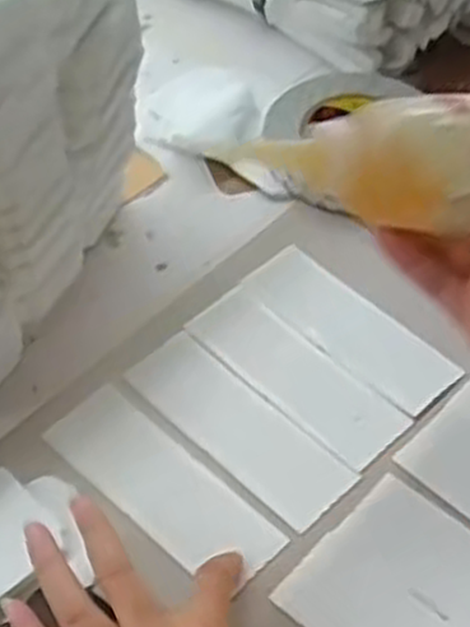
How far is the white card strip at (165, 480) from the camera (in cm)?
50.5
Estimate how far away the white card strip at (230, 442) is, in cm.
53.3
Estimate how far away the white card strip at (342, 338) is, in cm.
57.9
